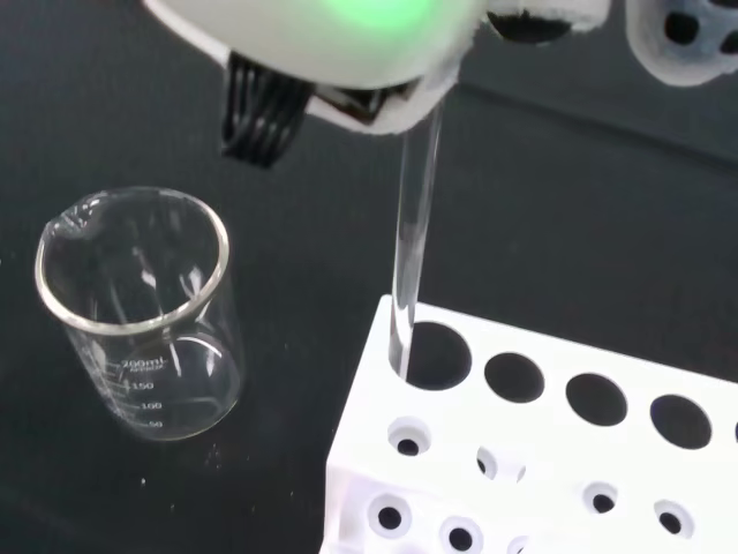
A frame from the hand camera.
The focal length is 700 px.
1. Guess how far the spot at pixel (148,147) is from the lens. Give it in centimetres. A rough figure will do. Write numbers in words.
Forty-four centimetres.
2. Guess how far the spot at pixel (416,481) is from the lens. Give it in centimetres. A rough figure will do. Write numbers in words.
Twenty-two centimetres.
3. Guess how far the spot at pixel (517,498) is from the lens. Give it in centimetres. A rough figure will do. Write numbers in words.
Twenty-two centimetres.
